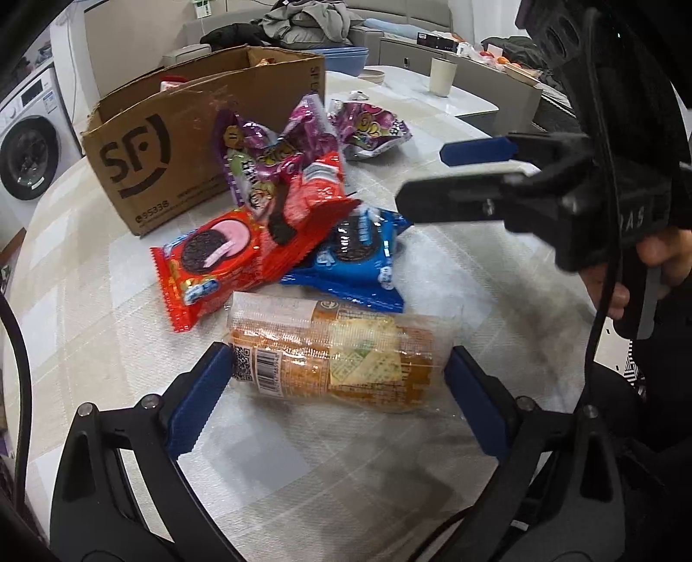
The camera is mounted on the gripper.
**How much distance separates the camera from the surface at (422, 423)? A rough figure will do.**
153 millimeters

**Camera-to-surface at (198, 455) range? A rough figure will do.**
133 millimeters

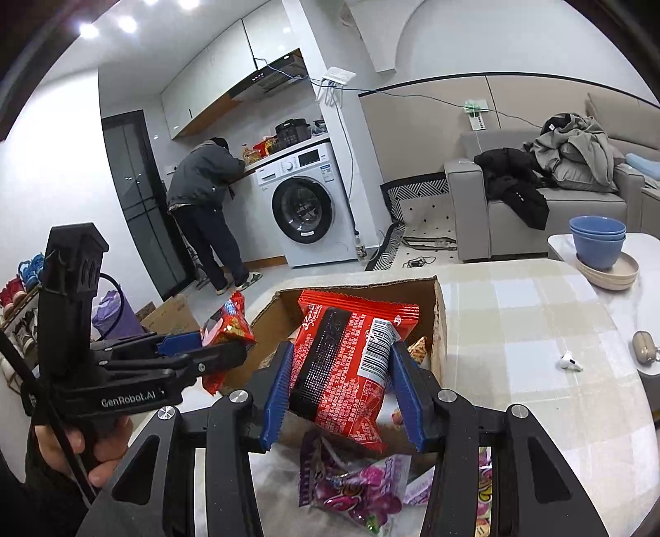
**How much distance separates the camera from the surface at (271, 250)? A rough figure will do.**
2346 millimeters

**Camera-to-surface at (153, 280) range? A rough figure will do.**
2106 millimeters

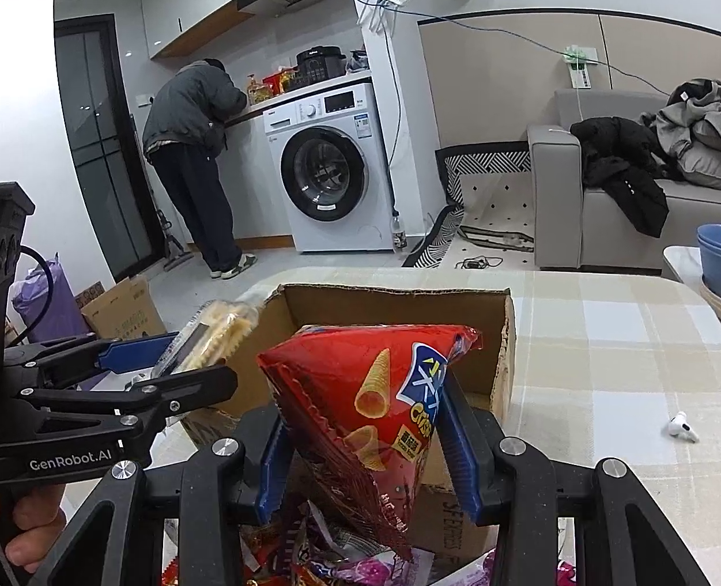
**How much distance separates the camera from the surface at (569, 97)? A rough figure will do.**
1442 millimeters

**Camera-to-surface at (284, 327) range? A rough figure will do.**
327 millimeters

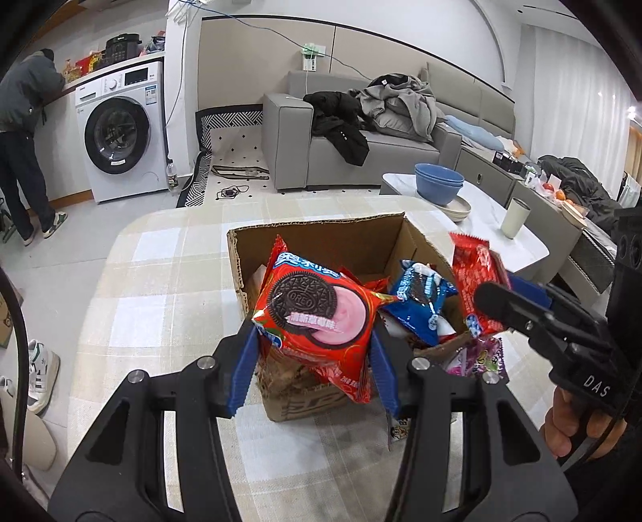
**How much distance separates the camera from the surface at (157, 361)? A rough figure will do.**
285 millimeters

**Camera-to-surface at (439, 74) range? A rough figure will do.**
2005 millimeters

